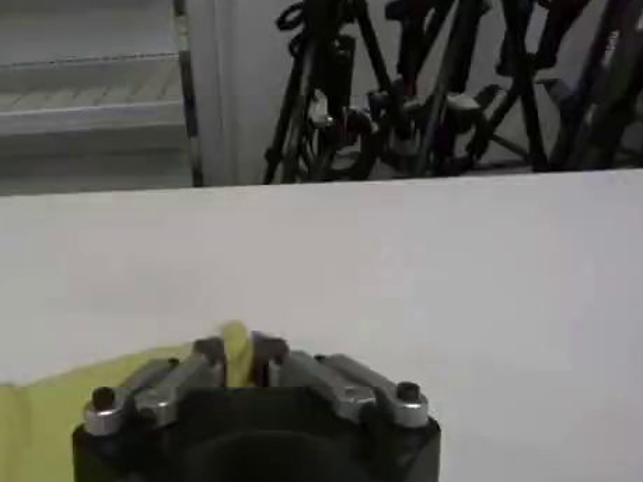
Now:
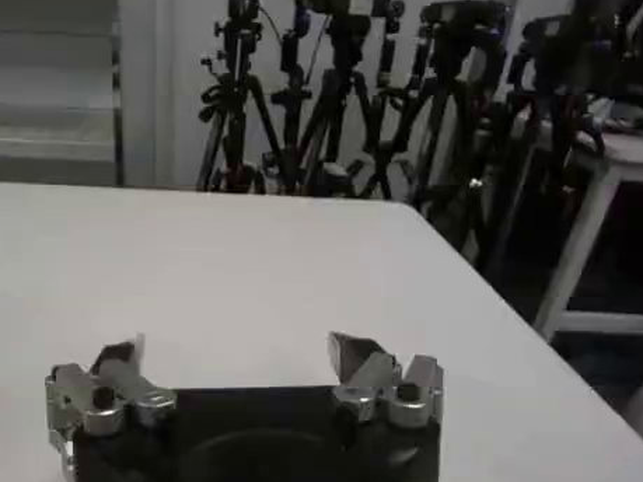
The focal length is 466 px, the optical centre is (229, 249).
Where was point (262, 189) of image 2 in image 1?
[369, 144]
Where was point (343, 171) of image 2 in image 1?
[473, 103]
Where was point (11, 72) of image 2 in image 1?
[38, 21]
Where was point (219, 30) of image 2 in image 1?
out of view
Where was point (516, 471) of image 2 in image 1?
out of view
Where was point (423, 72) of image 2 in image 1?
out of view
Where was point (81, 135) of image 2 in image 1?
[135, 92]
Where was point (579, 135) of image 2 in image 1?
out of view
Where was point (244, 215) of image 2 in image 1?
[471, 221]
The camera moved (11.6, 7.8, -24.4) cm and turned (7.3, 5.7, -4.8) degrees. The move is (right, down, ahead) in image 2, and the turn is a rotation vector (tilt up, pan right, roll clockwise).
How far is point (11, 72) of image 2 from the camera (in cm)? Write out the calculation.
In image 1: (38, 21)
Lens distortion: small
Corrected for the turn = (38, 21) rotated by (-7.3, -5.7, 4.8) degrees = (11, 66)
Disparity in y = 66 − 72 = -6 px, too small to triangulate
Depth ≈ 133.1 cm
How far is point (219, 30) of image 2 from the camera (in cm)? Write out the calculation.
In image 1: out of view, so can't triangulate
Depth ≈ 111.8 cm
